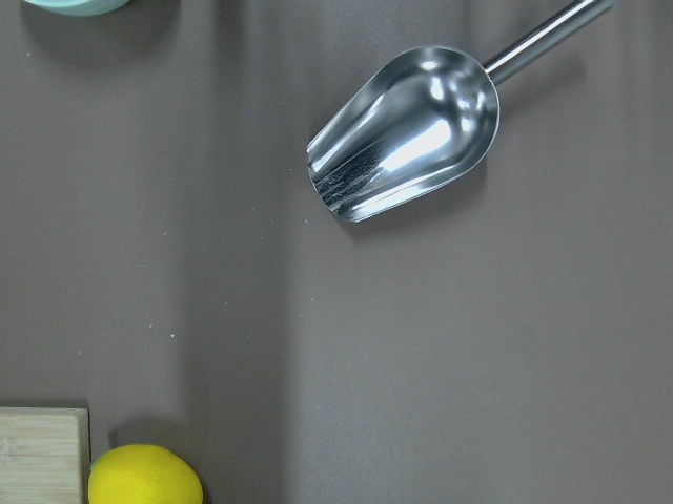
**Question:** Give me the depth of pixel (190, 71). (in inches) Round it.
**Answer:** 16

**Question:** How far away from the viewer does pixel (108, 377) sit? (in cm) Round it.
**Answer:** 40

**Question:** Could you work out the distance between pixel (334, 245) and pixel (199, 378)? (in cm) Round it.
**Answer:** 16

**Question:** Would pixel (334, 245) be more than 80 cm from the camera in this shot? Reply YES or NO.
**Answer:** NO

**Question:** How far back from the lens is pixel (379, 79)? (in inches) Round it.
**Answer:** 14

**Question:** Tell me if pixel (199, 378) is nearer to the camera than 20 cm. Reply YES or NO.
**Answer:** NO

